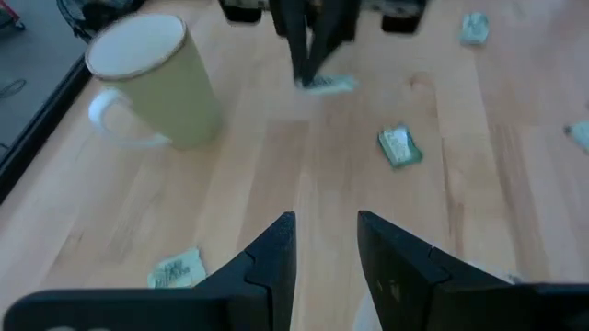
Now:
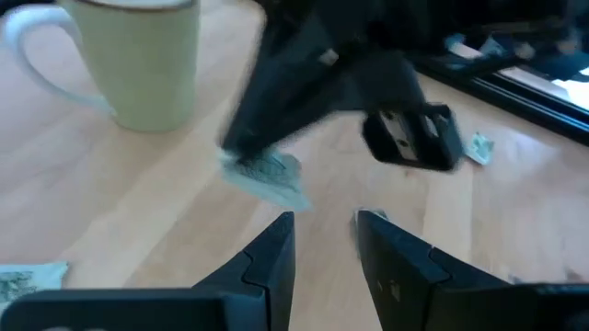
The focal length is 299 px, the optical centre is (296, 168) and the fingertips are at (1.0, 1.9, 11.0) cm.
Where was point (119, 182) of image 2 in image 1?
[198, 187]
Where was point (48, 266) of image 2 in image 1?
[187, 252]
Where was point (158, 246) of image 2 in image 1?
[246, 217]
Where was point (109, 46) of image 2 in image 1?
[149, 99]
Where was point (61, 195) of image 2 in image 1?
[169, 210]
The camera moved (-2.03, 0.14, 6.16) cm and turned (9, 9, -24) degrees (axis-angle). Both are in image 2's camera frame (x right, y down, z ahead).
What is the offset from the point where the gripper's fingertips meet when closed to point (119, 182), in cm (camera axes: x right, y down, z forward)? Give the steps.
Match in image 1: (198, 187)
Lens distortion: small, but there's too little parallax to triangulate reliably
Estimated depth ≈ 23.6 cm
Right of the camera ≈ -14.2 cm
Down from the camera ≈ 1.1 cm
Offset = (right, down, depth) - fingertips = (-14.2, 1.1, 23.6) - (1.0, 1.9, 11.0) = (-15.2, -0.8, 12.6) cm
If I closed now, would that point be between the fingertips? no
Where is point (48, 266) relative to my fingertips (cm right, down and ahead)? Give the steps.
Match in image 1: (187, 252)
Lens distortion: small
Without the rotation = (187, 252) rotated by (-9, -9, 24) degrees = (85, 243)
Shift in x = 85 - 48 = 37 px
Pixels from centre = 85 - 296 = -211 px
Depth = (focal length * move right - pixels from centre * move ahead) / shift = (299 * (-2.03) - (-211) * 6.16) / 37 = (-606.97 - (-1299.76)) / 37 = 692.79 / 37 = 18.7 cm
Right of the camera ≈ -15.8 cm
Down from the camera ≈ 6.2 cm
Offset = (right, down, depth) - fingertips = (-15.8, 6.2, 18.7) - (1.0, 1.9, 11.0) = (-16.8, 4.3, 7.7) cm
If I closed now, would that point be between the fingertips? no
